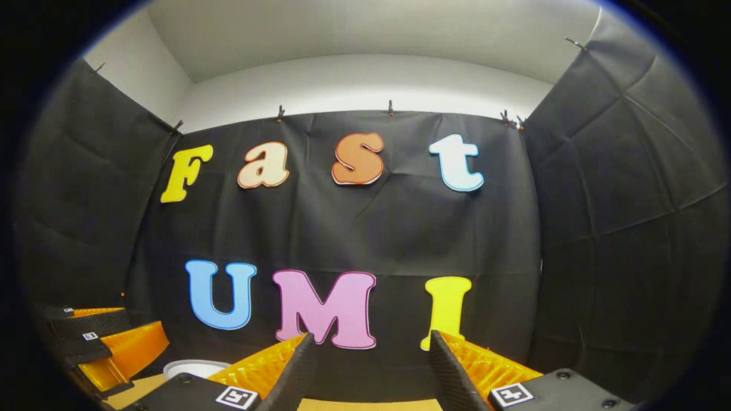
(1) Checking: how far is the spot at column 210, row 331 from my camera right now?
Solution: It's roughly 810 millimetres from the lens.
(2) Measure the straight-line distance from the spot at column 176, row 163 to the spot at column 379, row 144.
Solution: I get 1330 millimetres.
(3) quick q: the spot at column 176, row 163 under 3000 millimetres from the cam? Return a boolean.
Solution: true
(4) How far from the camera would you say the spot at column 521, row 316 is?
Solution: Maybe 704 millimetres.
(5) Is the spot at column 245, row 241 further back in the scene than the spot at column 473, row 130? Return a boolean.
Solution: false
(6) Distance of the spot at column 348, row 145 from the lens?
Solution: 1106 millimetres, roughly.
